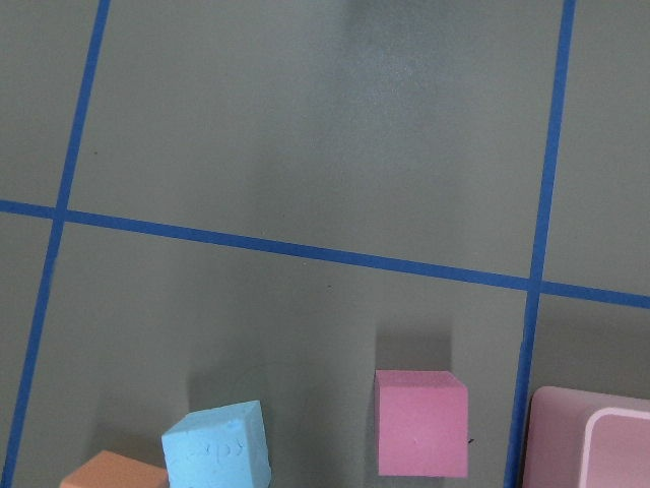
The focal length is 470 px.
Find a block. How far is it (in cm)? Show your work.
Location: (420, 406)
Opposite edges: (376, 423), (467, 423)
Apparent span = 467 - 376 = 91 px
Actual span ≈ 6.2 cm
Distance from the camera = focal length × actual span / apparent span = 470 × 6.2 / 91 = 32.0 cm
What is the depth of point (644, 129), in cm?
38.7
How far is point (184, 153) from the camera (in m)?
0.402
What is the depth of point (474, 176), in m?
0.390
